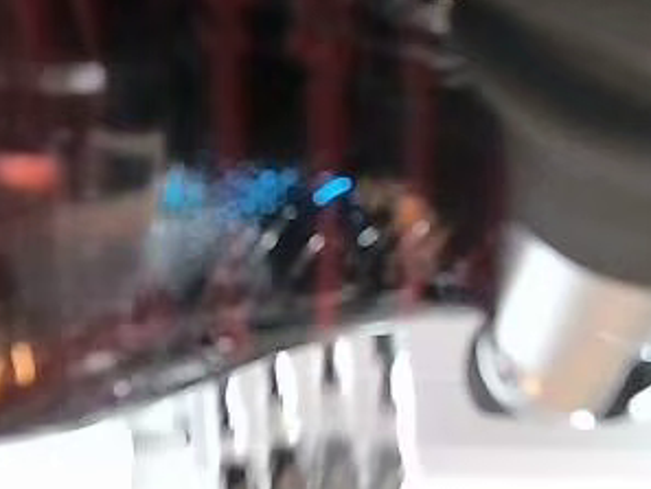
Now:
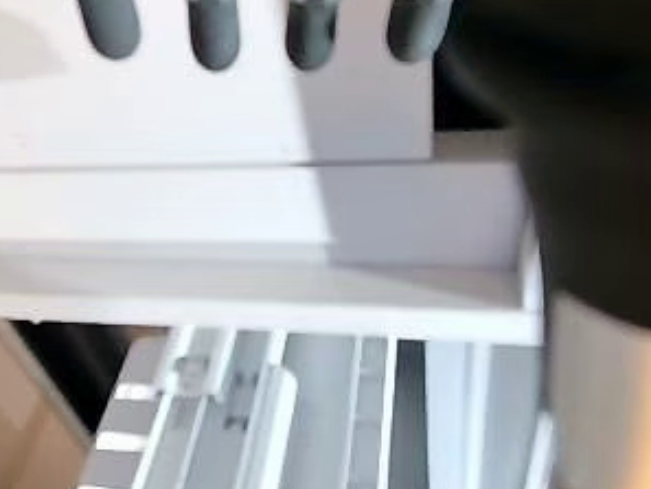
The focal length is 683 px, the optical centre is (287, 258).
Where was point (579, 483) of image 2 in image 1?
on the gripper
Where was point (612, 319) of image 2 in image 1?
on the gripper
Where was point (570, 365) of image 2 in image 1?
on the gripper
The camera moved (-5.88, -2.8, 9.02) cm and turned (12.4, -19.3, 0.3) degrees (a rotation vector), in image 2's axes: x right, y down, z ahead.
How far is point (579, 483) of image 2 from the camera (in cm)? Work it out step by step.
Match in image 1: it moves with the camera, so can't triangulate
Depth by eye: about 9.4 cm
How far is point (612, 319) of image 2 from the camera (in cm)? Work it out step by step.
Match in image 1: it moves with the camera, so can't triangulate
Depth by eye: about 7.5 cm
